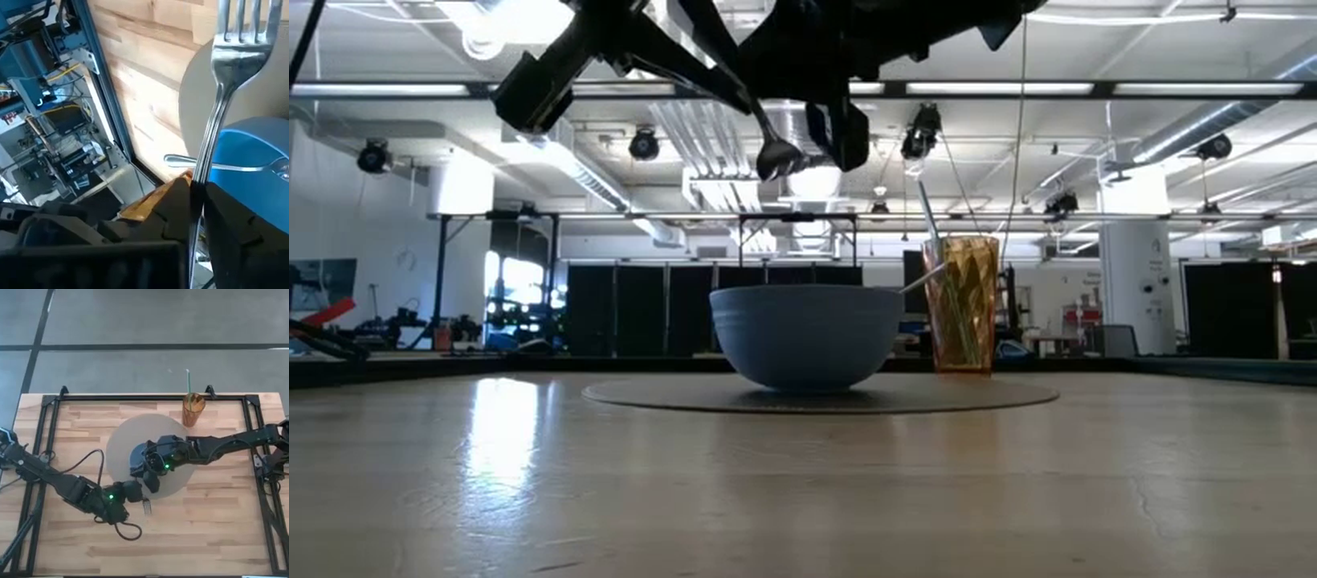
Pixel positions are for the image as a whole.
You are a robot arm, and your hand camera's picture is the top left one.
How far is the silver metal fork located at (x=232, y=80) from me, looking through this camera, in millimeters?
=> Estimated at 96 millimeters.
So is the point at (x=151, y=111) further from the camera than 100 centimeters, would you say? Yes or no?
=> no
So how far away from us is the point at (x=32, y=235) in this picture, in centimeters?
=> Close to 12.5 centimeters.
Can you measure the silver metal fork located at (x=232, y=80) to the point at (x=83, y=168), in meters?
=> It's about 4.359 meters.
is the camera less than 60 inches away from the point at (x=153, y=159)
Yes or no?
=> yes
